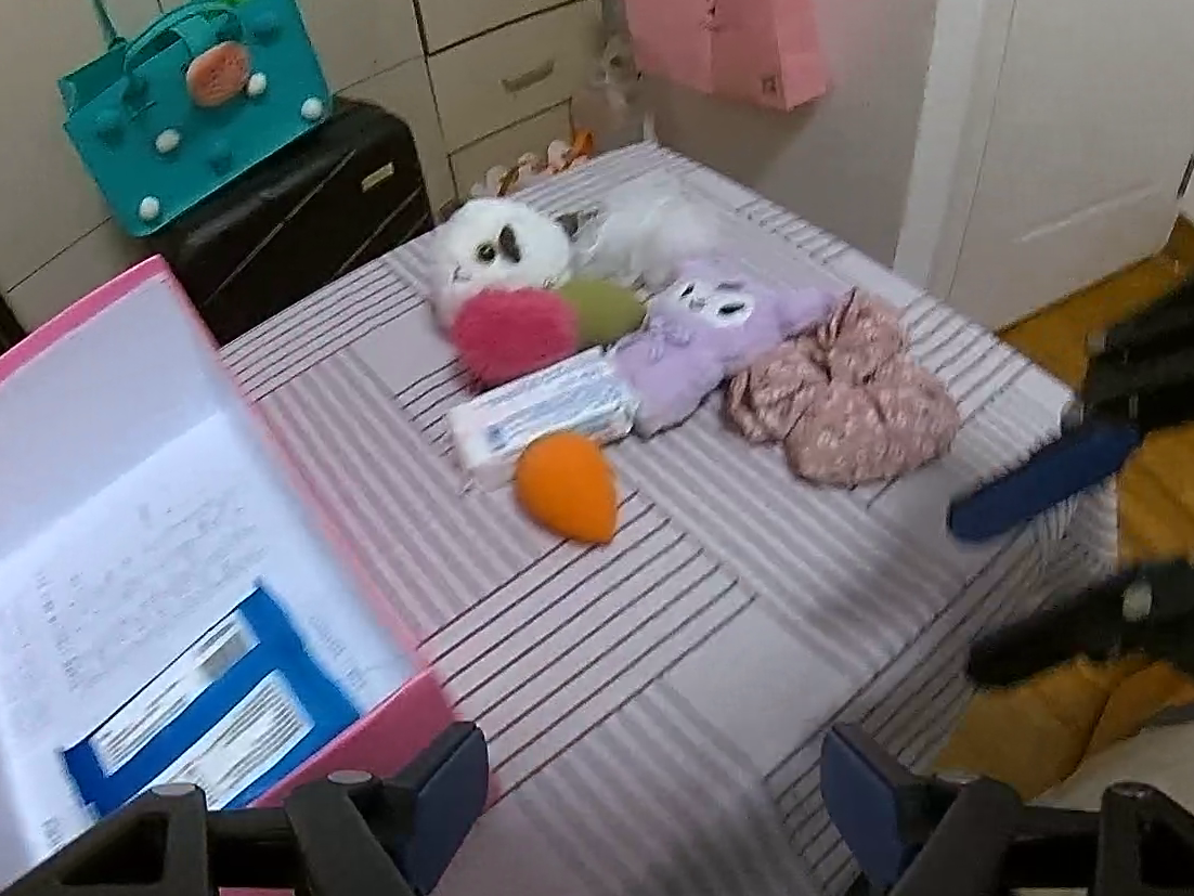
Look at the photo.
If this photo were rotated 90 degrees clockwise, would the pink fluffy ball be below or above the purple plush? Above
Were the wrist camera rolled upside down about its lens axis, would the pink fluffy ball show up to the left or right of the purple plush? Right
